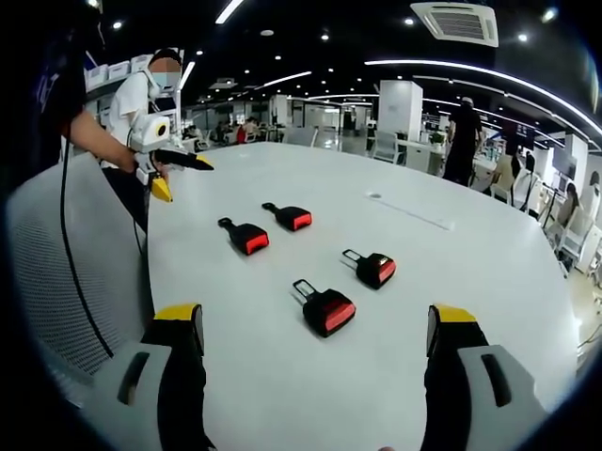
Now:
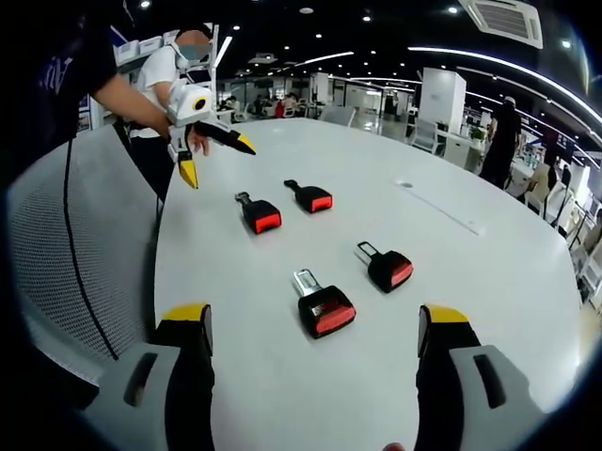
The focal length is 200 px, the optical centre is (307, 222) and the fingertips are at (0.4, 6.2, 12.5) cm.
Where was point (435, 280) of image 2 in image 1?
[417, 273]
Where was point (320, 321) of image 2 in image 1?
[328, 319]
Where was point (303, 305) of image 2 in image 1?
[308, 310]
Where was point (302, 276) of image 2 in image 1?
[300, 286]
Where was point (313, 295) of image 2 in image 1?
[314, 300]
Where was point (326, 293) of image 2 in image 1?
[327, 296]
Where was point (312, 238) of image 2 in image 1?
[299, 252]
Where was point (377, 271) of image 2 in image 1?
[365, 272]
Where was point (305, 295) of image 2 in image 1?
[306, 302]
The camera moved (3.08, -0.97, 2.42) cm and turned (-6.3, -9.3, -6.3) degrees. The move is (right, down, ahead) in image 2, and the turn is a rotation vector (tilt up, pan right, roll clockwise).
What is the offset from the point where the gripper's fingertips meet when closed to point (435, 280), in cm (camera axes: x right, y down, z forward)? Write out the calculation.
Match in image 1: (417, 273)
Lens distortion: too large to triangulate
Depth ≈ 24.3 cm
Right of the camera ≈ 18.9 cm
Down from the camera ≈ 8.5 cm
Offset = (right, down, depth) - fingertips = (18.9, 8.5, 24.3) - (0.4, 6.2, 12.5) = (18.5, 2.3, 11.8) cm
Would the fingertips close on that exact spot? no
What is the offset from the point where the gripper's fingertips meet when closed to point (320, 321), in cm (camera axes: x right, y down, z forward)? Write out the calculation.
Match in image 1: (328, 319)
Lens distortion: small
With the camera's turn undone = (328, 319) rotated by (6.3, 9.3, 6.3) degrees = (350, 299)
Disparity in x = 350 - 320 = 30 px
Pixels from centre = 350 - 307 = 43 px
Depth = (focal length * move right - pixels from centre * move ahead) / disparity = (200 * 3.08 - 43 * 2.42) / 30 = (616 - 104.06) / 30 = 511.94 / 30 = 17.1 cm
Right of the camera ≈ 1.3 cm
Down from the camera ≈ 9.2 cm
Offset = (right, down, depth) - fingertips = (1.3, 9.2, 17.1) - (0.4, 6.2, 12.5) = (0.9, 3.0, 4.6) cm
Would the fingertips close on that exact spot? no
